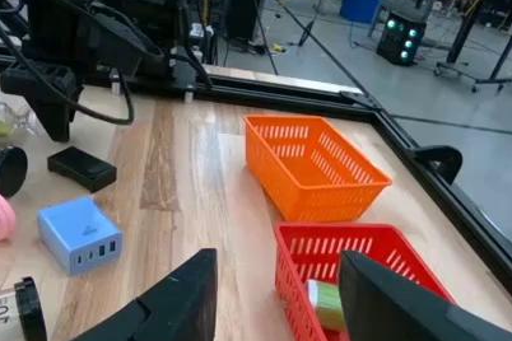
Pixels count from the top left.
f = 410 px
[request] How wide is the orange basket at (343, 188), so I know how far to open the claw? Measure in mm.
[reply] 169 mm
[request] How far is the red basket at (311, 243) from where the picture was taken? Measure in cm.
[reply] 33.7 cm
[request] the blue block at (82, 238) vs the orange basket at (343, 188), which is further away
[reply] The orange basket
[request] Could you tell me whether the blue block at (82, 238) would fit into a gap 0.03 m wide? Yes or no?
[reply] No
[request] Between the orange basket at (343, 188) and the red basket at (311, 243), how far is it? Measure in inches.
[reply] 3.4 in
